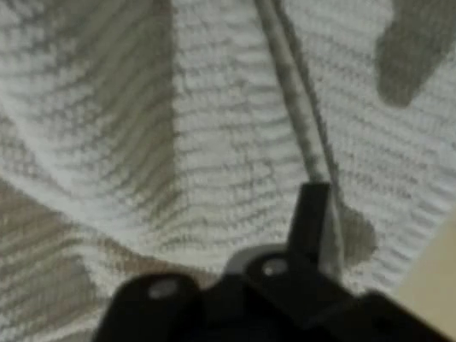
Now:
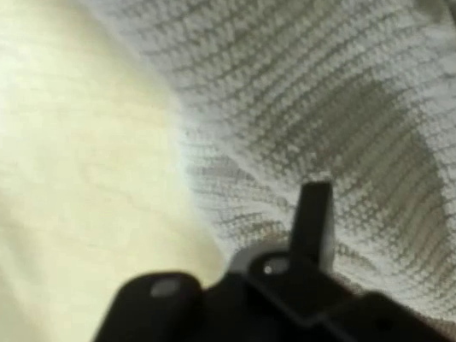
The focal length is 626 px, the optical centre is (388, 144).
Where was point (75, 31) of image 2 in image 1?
out of view
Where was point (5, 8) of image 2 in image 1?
out of view
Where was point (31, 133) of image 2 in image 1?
out of view
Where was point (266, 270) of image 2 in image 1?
on the gripper
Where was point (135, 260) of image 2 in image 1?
out of view
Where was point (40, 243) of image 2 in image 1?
out of view
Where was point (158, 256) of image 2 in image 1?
out of view
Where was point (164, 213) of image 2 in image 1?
out of view
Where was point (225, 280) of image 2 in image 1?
on the gripper
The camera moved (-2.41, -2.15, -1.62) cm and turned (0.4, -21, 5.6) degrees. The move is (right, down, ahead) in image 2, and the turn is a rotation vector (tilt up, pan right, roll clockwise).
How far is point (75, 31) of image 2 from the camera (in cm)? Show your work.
Match in image 1: out of view, so can't triangulate
Depth by eye: about 24.6 cm
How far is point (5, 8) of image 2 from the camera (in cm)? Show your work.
Match in image 1: out of view, so can't triangulate
Depth by eye: about 25.2 cm
